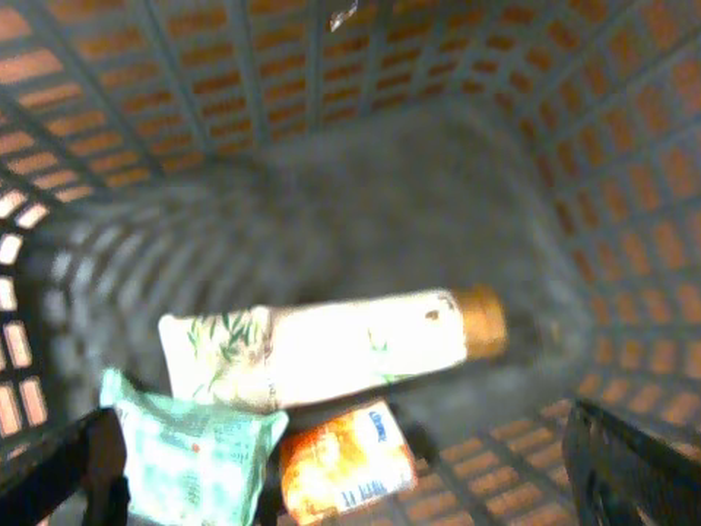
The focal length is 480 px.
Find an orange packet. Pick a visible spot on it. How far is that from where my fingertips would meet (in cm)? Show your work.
Where the fingertips would meet: at (343, 432), depth ≈ 9.5 cm
Orange packet: at (348, 459), depth ≈ 27.7 cm
Ahead = object depth - fingertip depth = 27.7 - 9.5 = 18.2 cm
Right of the fingertips ≈ 0.1 cm
Down from the fingertips ≈ 8.1 cm
Straight-line distance = sqrt(ahead^2 + right^2 + down^2) = sqrt(18.2^2 + 0.1^2 + 8.1^2) = 19.9 cm
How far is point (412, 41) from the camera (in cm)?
27.2
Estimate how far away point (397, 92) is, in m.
0.320
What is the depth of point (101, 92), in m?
0.225
